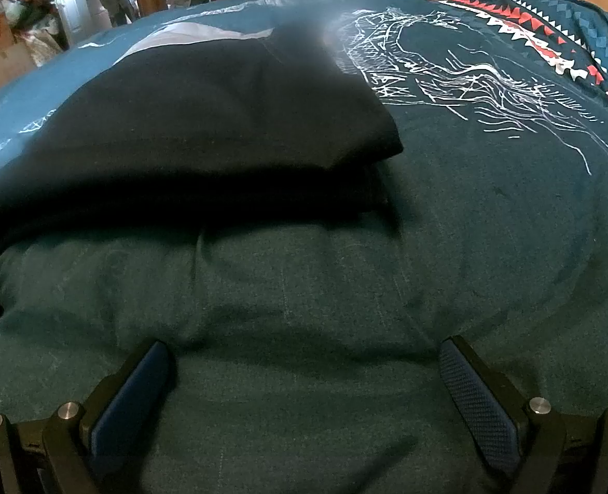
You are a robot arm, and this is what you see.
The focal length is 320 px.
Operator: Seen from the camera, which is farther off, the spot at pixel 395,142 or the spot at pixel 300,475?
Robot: spot at pixel 395,142
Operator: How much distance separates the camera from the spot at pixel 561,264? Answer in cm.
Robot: 9.5
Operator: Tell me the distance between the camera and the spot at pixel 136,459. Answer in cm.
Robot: 7.3
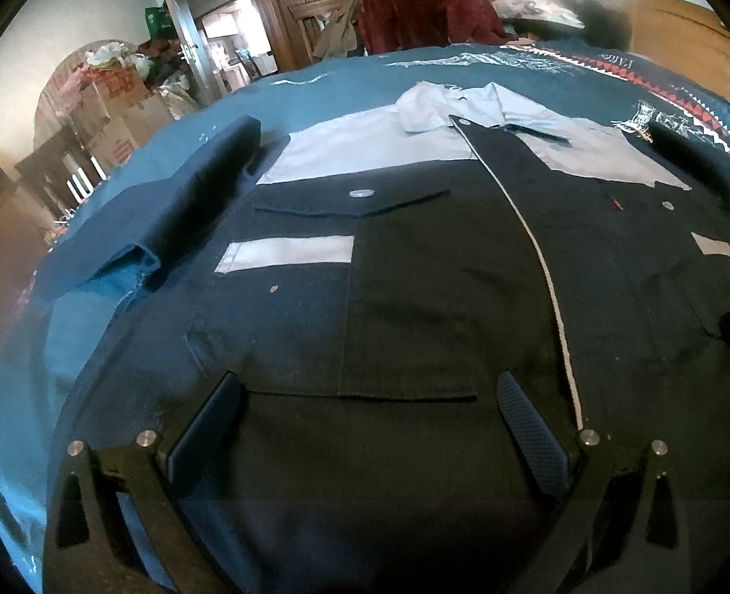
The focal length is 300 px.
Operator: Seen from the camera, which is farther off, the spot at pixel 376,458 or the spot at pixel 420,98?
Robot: spot at pixel 420,98
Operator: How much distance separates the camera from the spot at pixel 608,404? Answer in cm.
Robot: 7.1
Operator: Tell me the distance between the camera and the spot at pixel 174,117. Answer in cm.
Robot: 129.1
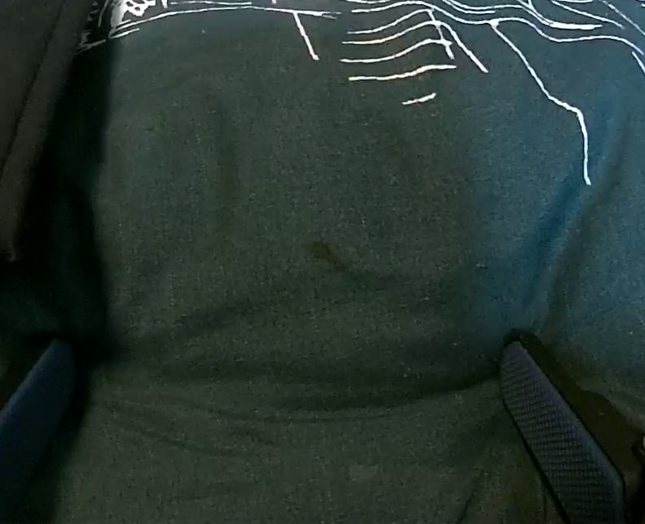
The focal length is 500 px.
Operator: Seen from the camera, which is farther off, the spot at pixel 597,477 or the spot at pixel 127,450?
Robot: spot at pixel 127,450
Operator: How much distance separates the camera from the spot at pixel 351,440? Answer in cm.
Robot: 9.2
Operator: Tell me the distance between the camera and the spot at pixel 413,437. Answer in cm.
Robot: 9.2
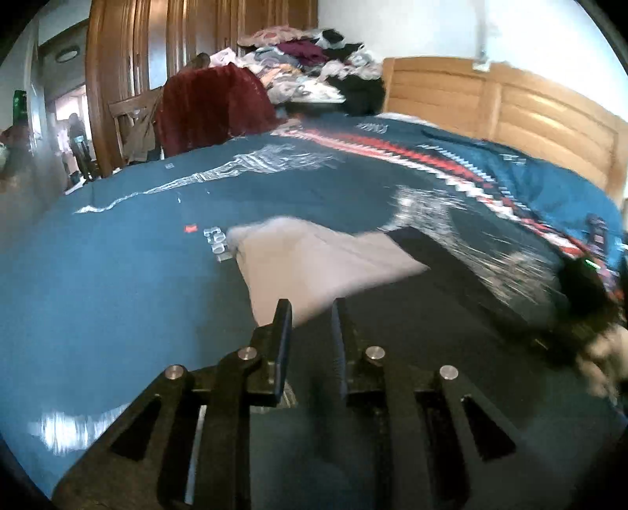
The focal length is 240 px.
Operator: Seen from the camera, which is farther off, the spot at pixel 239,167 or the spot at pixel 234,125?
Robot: spot at pixel 234,125
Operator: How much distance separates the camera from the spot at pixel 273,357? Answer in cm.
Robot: 8.8
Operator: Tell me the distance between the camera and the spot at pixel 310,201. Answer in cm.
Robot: 46.1
